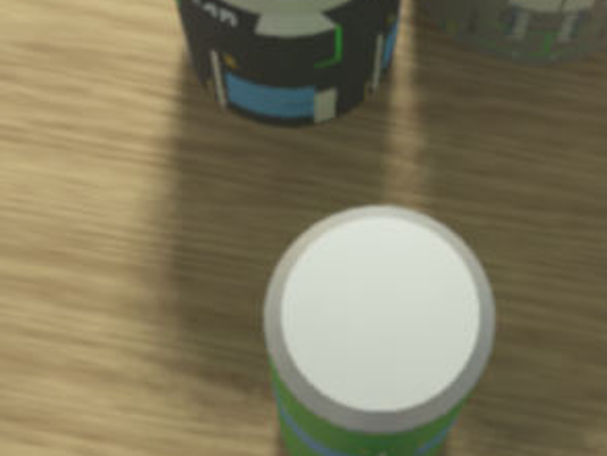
1. How much distance separates the camera from the spot at [387, 318]? A rough figure will do. Tell me briefly.
Estimated at 322 mm.
2. Where along the depth axis is the spot at [362, 413], counting from the camera? A rough figure will do. Tell me briefly.
Around 316 mm.
3. Quick one: the can at [374, 345] or the spot at [492, 42], which is farther out from the camera? Tell me briefly.
My answer is the spot at [492, 42].
4. Distance of the spot at [453, 291] from the lens? A rough figure will do. Tell me briefly.
That's 323 mm.
5. Looking at this photo, what's the depth of the spot at [277, 131]? A rough figure will do. Tell me briefly.
Looks like 478 mm.
6. The spot at [279, 135] further away than the spot at [428, 444]? (Y/N)
Y.
